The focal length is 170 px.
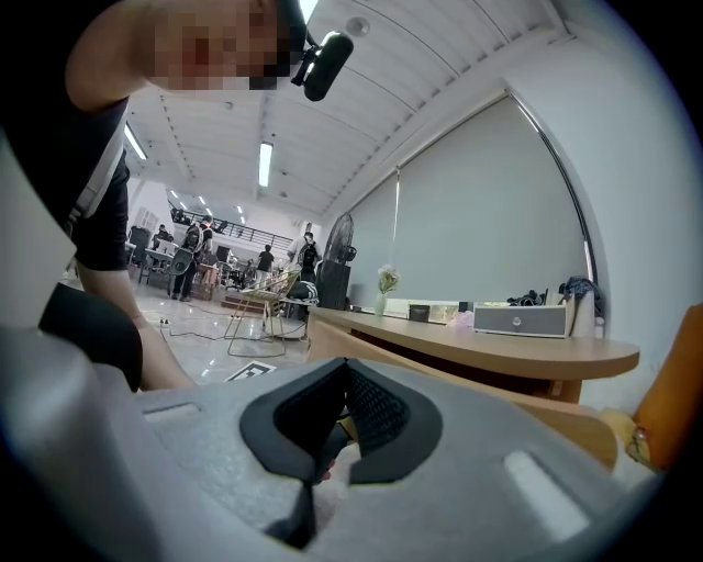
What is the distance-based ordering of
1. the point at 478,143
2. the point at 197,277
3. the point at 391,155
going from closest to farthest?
the point at 478,143, the point at 391,155, the point at 197,277

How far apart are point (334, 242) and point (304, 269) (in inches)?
24.03

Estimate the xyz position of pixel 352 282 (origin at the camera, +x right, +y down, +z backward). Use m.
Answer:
(0.026, 0.095, -2.639)

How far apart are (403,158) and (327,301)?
2069 millimetres

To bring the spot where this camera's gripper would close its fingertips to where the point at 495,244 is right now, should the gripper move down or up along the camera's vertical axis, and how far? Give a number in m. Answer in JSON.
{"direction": "up", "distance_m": 0.285}

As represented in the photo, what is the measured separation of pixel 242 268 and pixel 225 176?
2.12m

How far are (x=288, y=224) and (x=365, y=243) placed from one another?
2725 millimetres

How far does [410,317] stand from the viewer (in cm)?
125.8

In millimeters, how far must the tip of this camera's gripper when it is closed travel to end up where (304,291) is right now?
1411

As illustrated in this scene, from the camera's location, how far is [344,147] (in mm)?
2136

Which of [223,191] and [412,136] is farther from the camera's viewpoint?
[223,191]

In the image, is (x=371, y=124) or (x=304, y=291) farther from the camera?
(x=371, y=124)

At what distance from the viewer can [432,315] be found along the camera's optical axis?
4.340 feet

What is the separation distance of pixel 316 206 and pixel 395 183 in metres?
2.10

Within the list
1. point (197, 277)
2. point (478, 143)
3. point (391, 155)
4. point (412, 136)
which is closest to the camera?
point (478, 143)

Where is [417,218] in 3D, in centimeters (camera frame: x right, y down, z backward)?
(73.9, -63.3, -169.3)

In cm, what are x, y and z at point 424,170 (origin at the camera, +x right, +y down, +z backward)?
(88.8, -127.3, -170.0)

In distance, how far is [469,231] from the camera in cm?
115.5

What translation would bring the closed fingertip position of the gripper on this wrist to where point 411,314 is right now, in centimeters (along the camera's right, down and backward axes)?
(48.6, 24.5, -113.9)

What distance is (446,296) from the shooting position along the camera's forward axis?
1243mm

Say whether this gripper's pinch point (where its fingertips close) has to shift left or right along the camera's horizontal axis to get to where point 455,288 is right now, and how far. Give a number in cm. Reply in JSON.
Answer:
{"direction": "right", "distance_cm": 83.8}

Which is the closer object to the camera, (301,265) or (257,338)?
(257,338)

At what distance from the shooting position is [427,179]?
5.380 feet

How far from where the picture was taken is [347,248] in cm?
168.1

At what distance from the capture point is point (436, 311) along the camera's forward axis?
4.255 ft

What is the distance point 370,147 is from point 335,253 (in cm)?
177.1

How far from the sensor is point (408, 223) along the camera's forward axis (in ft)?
5.95
